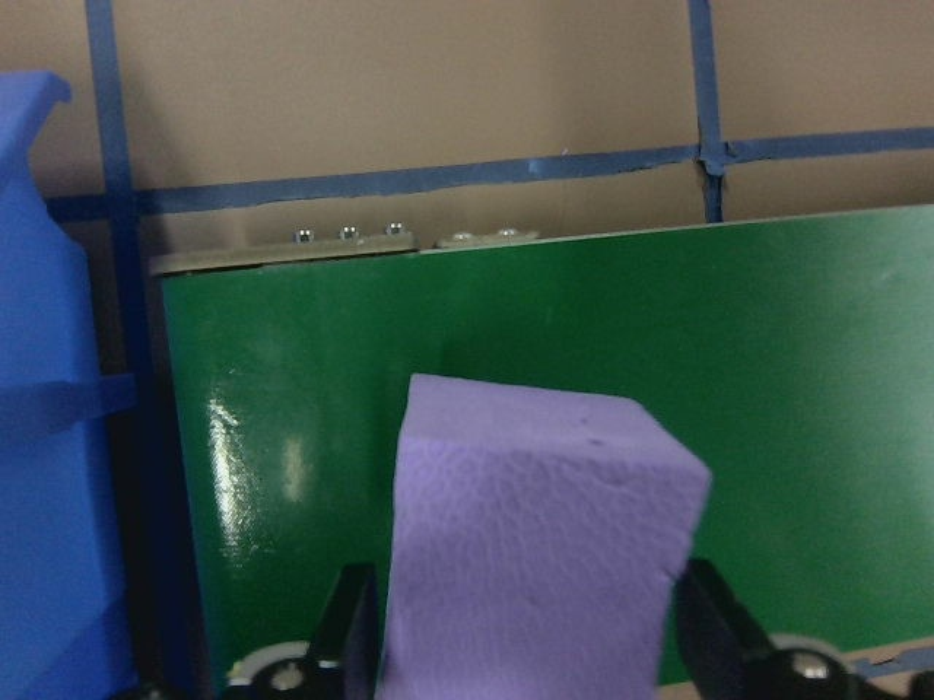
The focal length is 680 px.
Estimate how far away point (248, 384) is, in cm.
20.3
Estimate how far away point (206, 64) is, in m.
0.265
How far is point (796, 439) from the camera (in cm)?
22.1
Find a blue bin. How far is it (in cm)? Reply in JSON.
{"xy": [63, 611], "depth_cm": 20.9}
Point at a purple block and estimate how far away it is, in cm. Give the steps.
Position in the image: (549, 506)
Edges: (394, 536), (685, 559)
Apparent size = sqrt((685 - 394)^2 + (559 - 536)^2) = 292 px
True size: about 5.9 cm
Depth = focal length * true size / apparent size = 680 * 5.9 / 292 = 13.7 cm
